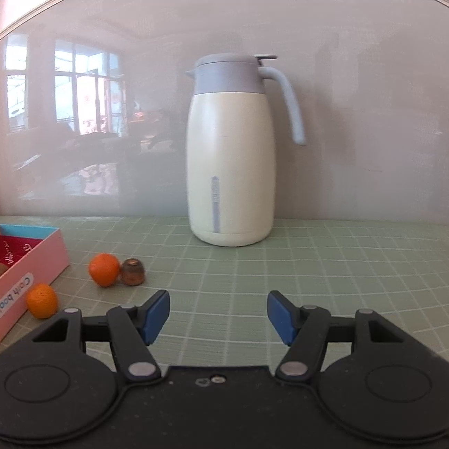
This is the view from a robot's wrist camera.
How wide do my fingers need to spread to hold the small brown fruit? Tell me briefly. Answer: roughly 0.030 metres
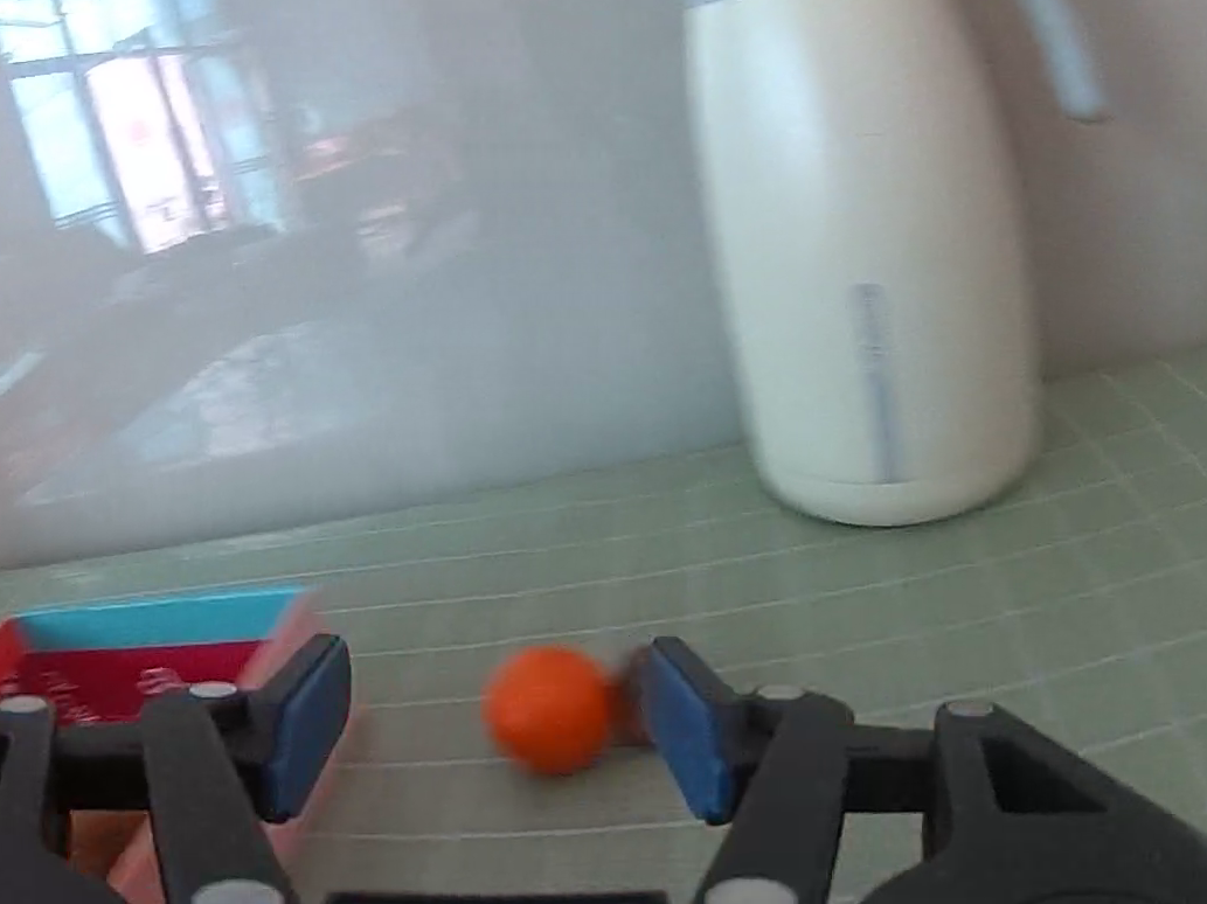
How wide do my fingers need to spread to hold the small round orange fruit? Tell me briefly. Answer: roughly 0.041 metres
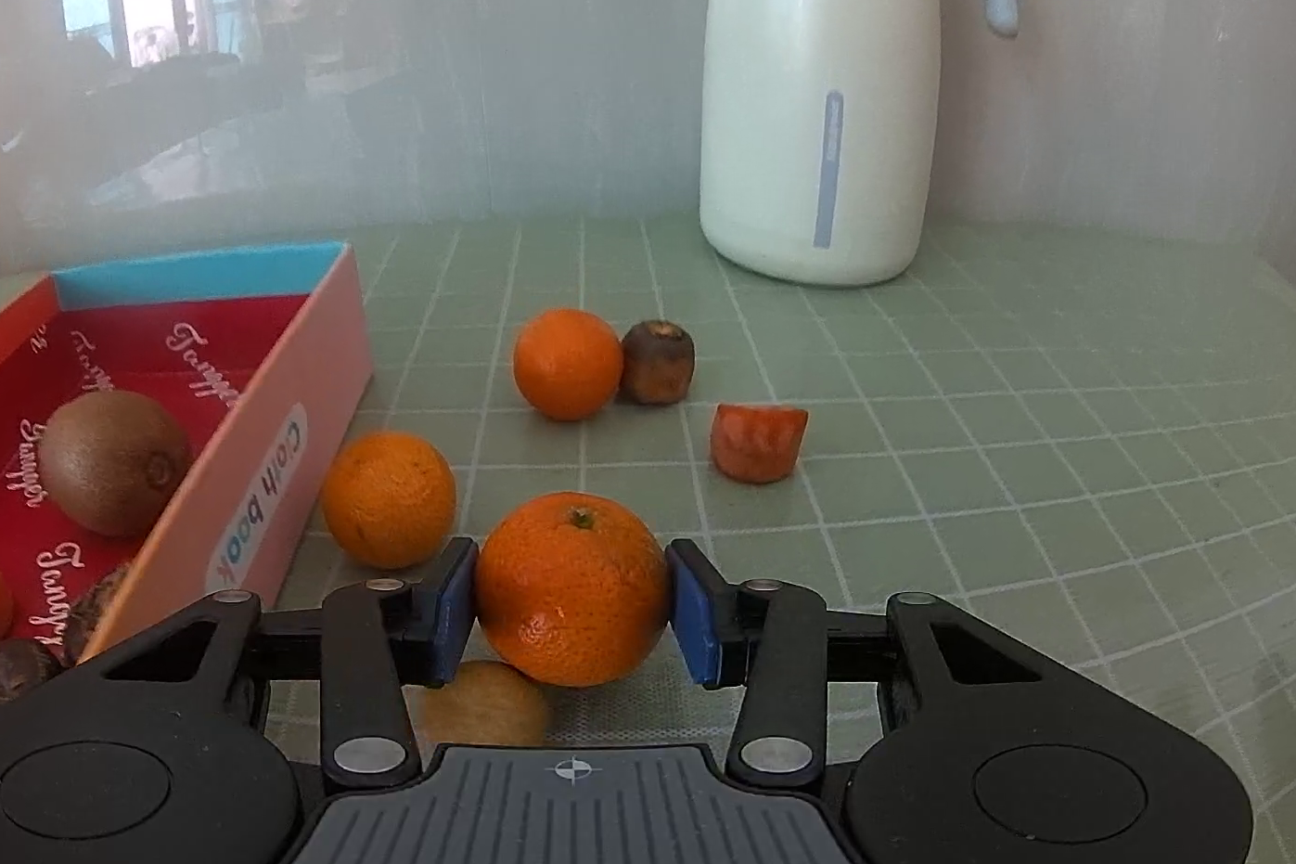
How wide do my fingers need to spread to hold the brown stub? Tell me briefly. Answer: roughly 0.026 metres
